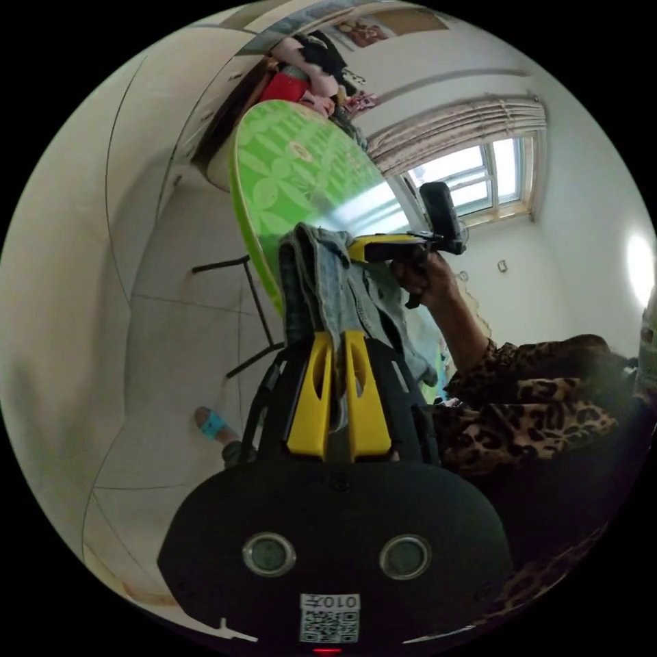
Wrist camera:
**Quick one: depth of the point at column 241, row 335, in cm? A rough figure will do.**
The estimated depth of the point at column 241, row 335 from the camera is 107 centimeters.

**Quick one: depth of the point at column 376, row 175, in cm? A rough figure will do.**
The estimated depth of the point at column 376, row 175 from the camera is 69 centimeters.

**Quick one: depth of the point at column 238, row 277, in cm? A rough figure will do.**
The estimated depth of the point at column 238, row 277 from the camera is 110 centimeters.

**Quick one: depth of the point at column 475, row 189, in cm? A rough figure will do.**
The estimated depth of the point at column 475, row 189 from the camera is 213 centimeters.

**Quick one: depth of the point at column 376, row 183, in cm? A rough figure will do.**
The estimated depth of the point at column 376, row 183 from the camera is 64 centimeters.

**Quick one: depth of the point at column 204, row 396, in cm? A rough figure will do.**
The estimated depth of the point at column 204, row 396 from the camera is 83 centimeters.

